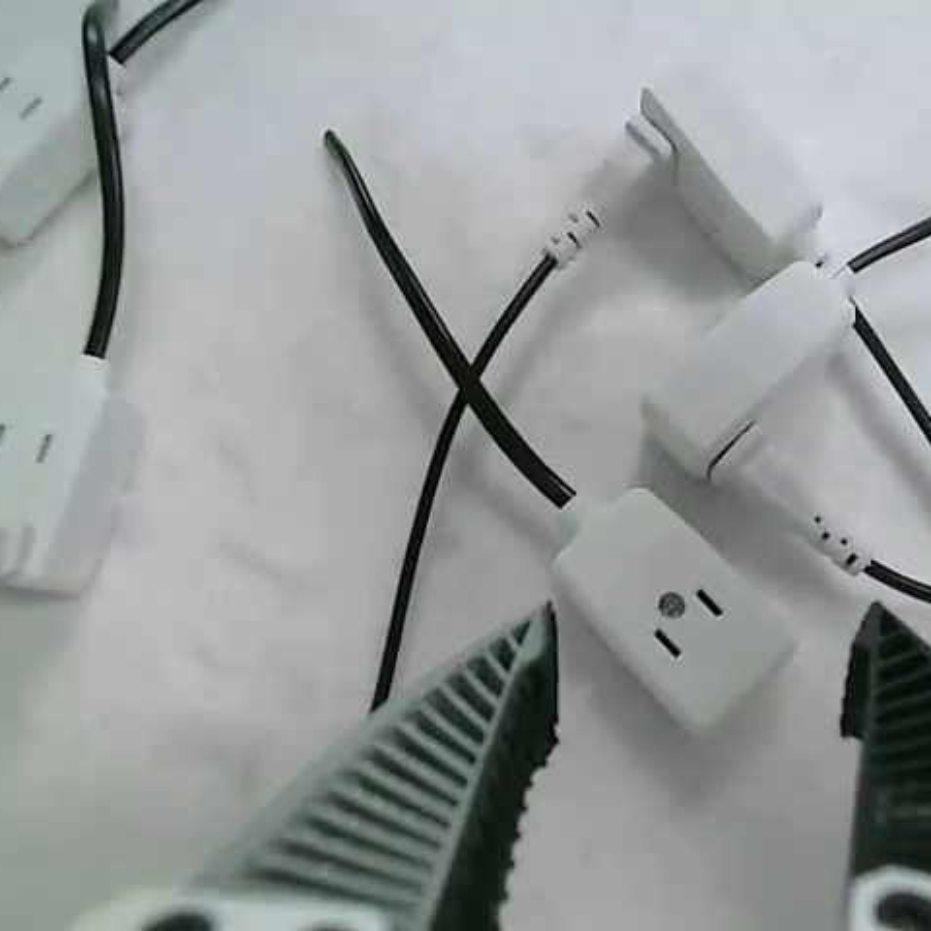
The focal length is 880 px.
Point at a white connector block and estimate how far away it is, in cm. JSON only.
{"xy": [39, 136], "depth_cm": 21.9}
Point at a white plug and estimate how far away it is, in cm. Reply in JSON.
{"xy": [790, 324], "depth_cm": 19.3}
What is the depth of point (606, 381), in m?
0.21
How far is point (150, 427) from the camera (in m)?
0.21
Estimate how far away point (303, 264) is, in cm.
22.0
